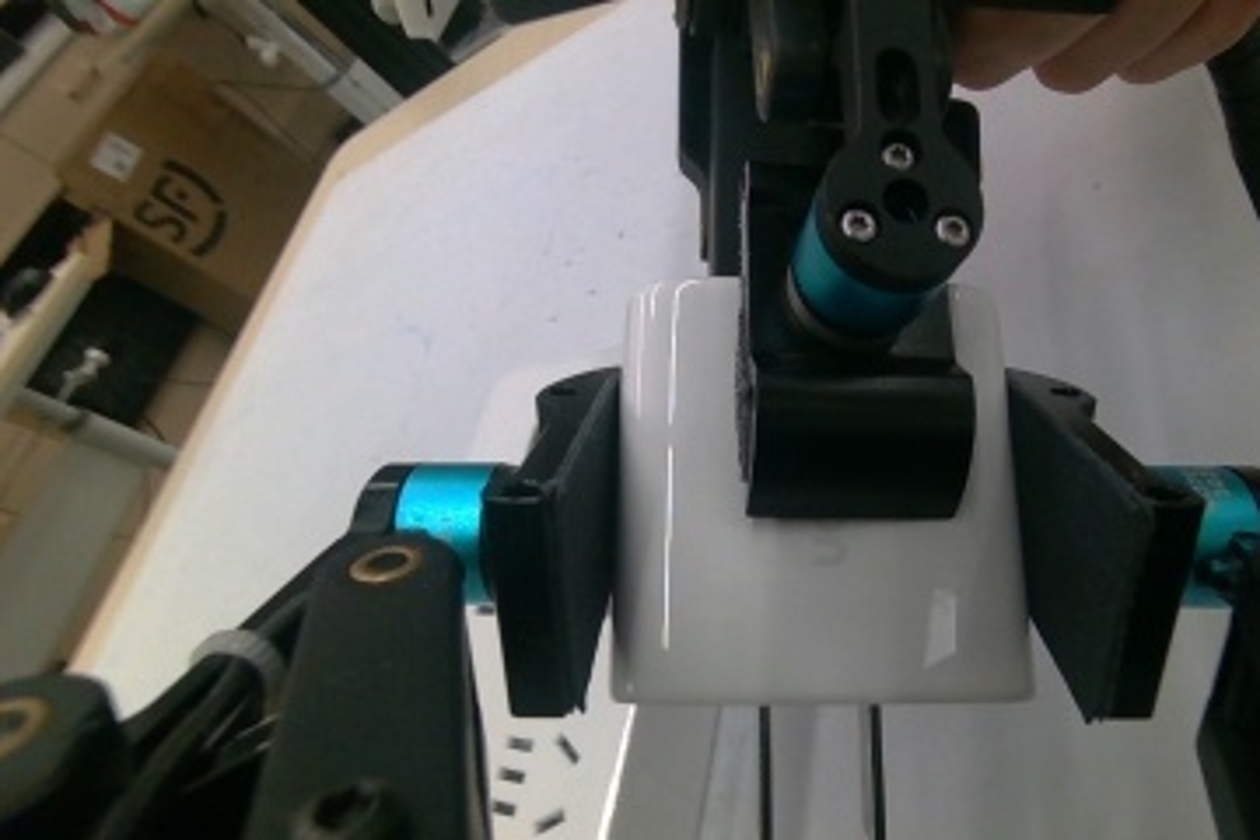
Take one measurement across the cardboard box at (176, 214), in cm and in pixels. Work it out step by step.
Real size ≈ 55.5 cm
Opposite edges: (127, 275), (248, 125)
Apparent size = √((248 - 127)² + (275 - 125)²) = 193 px
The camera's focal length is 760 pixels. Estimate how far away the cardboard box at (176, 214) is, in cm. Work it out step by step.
Depth = focal length · real size / apparent size = 760 · 55.5 / 193 = 218.5 cm
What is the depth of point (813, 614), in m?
0.083
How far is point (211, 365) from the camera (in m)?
2.316
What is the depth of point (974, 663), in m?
0.082
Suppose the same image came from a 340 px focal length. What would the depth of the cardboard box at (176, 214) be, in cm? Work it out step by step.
Depth = focal length · real size / apparent size = 340 · 55.5 / 193 = 97.8 cm
